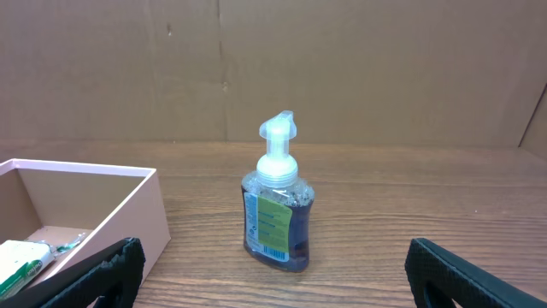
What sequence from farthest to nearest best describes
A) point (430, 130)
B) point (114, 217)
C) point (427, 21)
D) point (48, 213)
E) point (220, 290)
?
point (430, 130)
point (427, 21)
point (48, 213)
point (220, 290)
point (114, 217)

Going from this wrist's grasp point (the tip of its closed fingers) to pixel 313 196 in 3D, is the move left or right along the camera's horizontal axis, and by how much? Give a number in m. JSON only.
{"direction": "right", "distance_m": 0.044}

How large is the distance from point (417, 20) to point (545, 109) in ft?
1.117

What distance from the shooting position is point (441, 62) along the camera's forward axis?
549mm

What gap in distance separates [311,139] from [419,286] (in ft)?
1.809

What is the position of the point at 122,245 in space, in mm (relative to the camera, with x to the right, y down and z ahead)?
(-47, 29, 86)

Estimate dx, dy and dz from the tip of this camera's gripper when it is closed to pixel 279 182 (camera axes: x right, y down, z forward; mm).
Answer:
(8, -5, 180)

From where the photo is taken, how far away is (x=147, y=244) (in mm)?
298

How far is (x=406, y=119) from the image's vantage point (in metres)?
0.605

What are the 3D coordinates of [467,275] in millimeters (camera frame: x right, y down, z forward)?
(48, 30, 67)

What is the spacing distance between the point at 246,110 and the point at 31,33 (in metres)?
0.451

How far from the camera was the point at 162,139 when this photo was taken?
0.642 m

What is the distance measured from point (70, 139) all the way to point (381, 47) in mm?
718

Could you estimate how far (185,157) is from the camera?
1.847 feet

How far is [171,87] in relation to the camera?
0.588 metres

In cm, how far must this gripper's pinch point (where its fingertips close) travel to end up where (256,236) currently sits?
22.3

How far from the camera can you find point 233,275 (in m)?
0.307

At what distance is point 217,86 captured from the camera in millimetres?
585

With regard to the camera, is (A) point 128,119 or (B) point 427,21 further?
(A) point 128,119

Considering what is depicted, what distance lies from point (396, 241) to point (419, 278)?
302 mm

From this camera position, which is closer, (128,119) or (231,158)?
(231,158)

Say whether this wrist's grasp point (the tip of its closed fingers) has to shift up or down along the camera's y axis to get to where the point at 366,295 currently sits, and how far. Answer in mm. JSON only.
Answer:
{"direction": "down", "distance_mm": 113}

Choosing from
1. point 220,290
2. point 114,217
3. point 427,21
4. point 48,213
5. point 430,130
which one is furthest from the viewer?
point 430,130

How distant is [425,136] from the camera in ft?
2.037

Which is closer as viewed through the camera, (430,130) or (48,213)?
(48,213)

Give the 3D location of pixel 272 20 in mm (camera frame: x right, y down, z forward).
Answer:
(2, -251, 526)

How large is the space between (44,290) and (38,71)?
708 mm
